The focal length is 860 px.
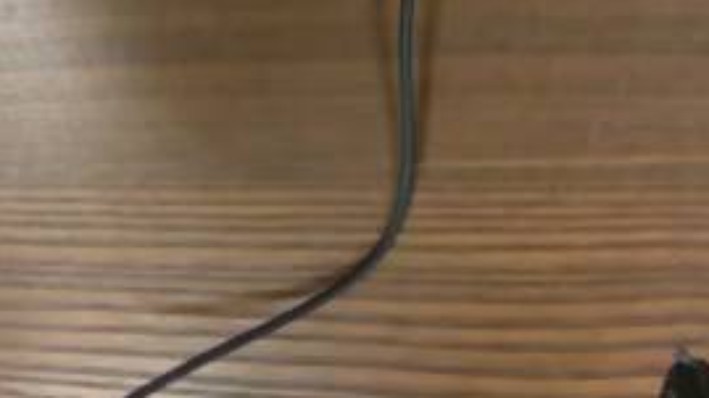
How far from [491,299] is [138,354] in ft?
0.45

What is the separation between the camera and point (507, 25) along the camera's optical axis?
294 mm

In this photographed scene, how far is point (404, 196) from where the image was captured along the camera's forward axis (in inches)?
12.19

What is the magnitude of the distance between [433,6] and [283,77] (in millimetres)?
59

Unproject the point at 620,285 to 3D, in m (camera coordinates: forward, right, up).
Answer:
(0.304, 0.087, -0.028)

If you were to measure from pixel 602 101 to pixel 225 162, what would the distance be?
5.25 inches

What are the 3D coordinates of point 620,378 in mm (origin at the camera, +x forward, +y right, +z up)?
(310, 87, -59)

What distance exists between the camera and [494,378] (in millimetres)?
317

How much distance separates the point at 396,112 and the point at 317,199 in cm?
4.3

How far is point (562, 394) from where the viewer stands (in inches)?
12.36

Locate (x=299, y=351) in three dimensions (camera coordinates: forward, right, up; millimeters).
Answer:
(327, -22, -56)

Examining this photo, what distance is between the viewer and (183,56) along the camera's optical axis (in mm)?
314

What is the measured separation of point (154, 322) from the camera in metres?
0.33

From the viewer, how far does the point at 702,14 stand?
28.4 centimetres

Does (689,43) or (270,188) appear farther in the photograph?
(270,188)

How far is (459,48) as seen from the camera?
11.72 inches

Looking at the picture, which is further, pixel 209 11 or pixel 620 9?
pixel 209 11

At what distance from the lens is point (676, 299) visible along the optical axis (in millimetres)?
302

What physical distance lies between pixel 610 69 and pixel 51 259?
0.22m

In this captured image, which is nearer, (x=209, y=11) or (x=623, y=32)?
(x=623, y=32)

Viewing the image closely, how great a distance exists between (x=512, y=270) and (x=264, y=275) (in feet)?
0.29
